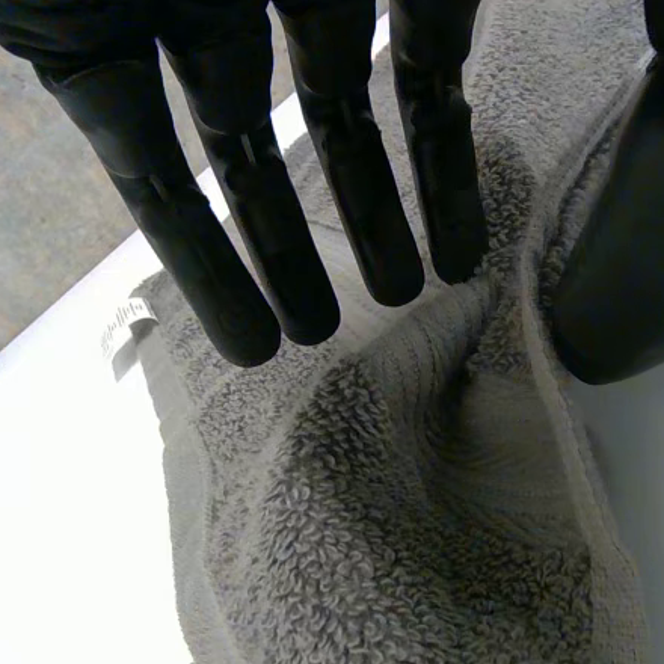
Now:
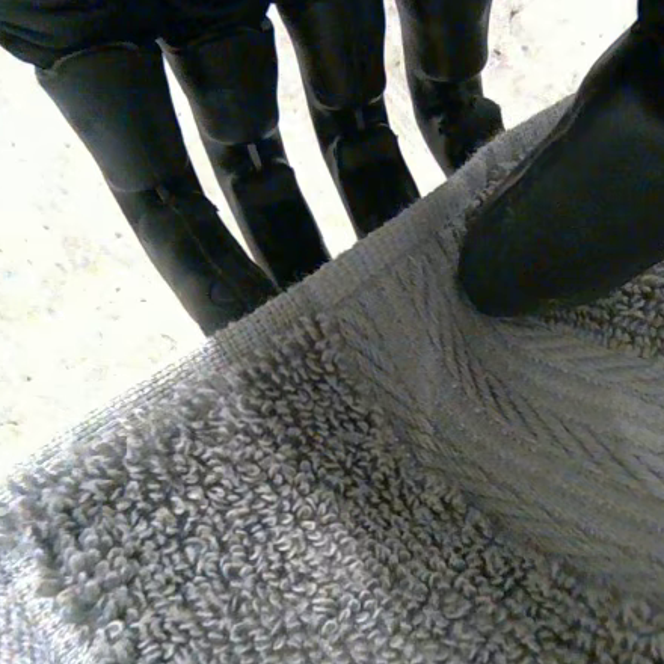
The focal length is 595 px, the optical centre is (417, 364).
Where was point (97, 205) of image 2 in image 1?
out of view
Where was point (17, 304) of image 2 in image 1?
out of view
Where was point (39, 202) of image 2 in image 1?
out of view
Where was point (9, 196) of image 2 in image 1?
out of view
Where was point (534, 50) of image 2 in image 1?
out of view
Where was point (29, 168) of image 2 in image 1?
out of view
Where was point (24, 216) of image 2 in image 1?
out of view
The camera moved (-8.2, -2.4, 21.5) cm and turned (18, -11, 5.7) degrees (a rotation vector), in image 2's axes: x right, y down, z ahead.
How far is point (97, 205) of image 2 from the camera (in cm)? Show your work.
Match in image 1: out of view, so can't triangulate
Depth by eye ≈ 44.7 cm
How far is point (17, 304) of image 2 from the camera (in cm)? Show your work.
Match in image 1: out of view, so can't triangulate
Depth by eye ≈ 43.7 cm
